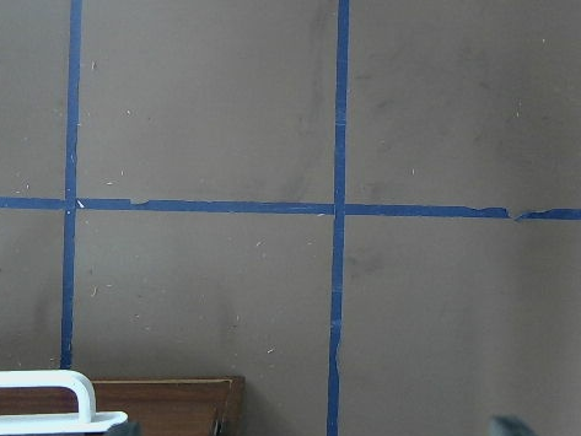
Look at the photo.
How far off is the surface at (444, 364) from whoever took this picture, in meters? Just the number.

0.52

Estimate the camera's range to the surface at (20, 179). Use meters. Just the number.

0.51

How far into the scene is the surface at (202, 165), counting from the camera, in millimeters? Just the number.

515

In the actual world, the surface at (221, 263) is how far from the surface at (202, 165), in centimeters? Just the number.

9

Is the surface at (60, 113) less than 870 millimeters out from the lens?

Yes.

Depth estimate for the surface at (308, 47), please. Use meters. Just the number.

0.52

